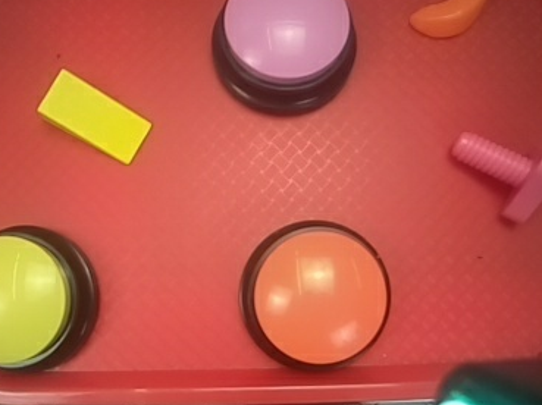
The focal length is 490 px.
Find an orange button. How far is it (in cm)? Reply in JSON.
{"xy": [320, 297], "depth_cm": 26.2}
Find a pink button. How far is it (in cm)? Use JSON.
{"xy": [287, 25], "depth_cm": 27.8}
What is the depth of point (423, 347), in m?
0.295
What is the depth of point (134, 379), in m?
0.287
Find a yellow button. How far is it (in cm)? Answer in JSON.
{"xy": [12, 300], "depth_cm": 25.6}
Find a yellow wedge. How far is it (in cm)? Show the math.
Pixel: (91, 115)
Edges: (81, 139), (107, 95)
Size in the image = sqrt((107 - 81)^2 + (139 - 95)^2) = 51 px
Actual size ≈ 3.2 cm
Depth = focal length * actual size / size in the image = 490 * 3.2 / 51 = 30.7 cm
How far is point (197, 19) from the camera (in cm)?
31.4
